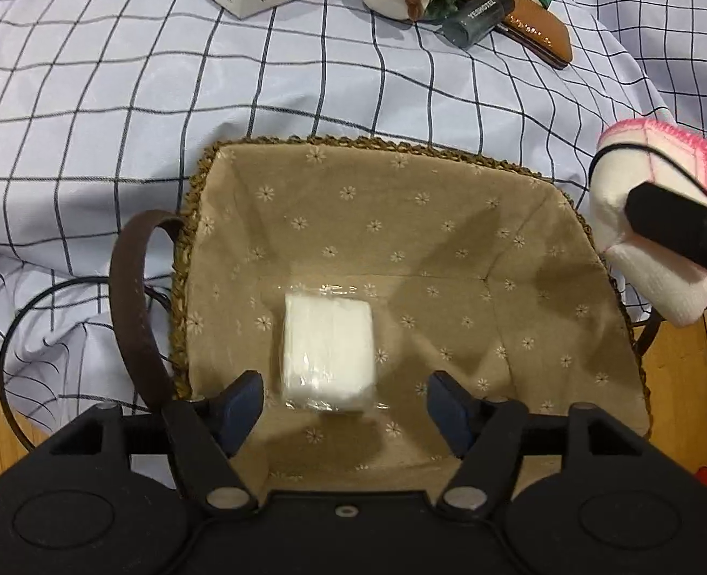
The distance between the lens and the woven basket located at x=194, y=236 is 15.3 cm.
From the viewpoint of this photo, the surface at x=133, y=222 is 12.1 cm away.
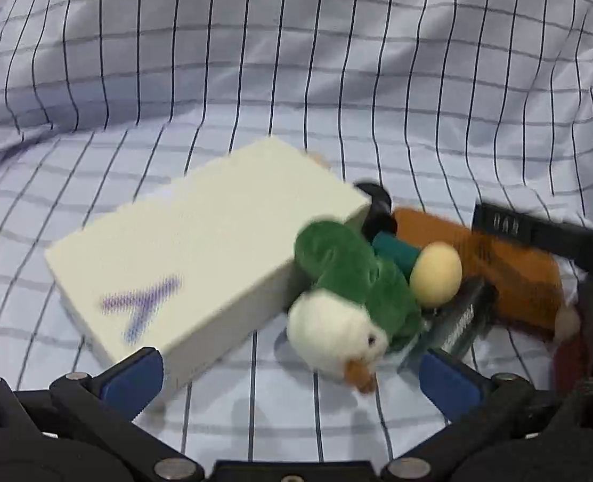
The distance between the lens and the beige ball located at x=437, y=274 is 21.8 cm.
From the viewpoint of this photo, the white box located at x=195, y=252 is 19.7 cm away.
